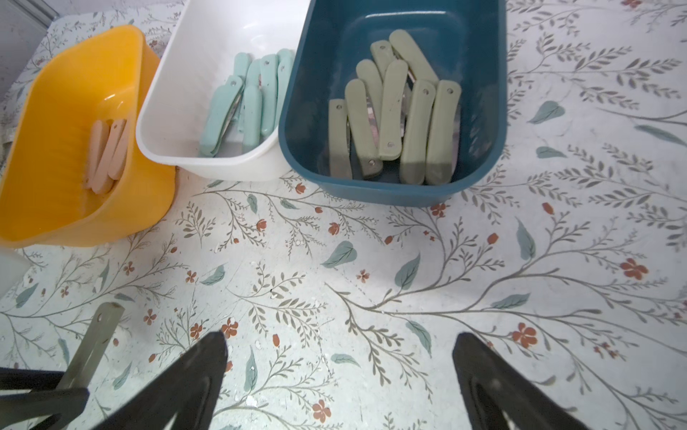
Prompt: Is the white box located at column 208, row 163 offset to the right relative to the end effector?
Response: No

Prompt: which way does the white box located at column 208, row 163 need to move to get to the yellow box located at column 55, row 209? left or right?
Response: Left

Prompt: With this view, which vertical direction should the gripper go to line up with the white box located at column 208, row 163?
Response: Up

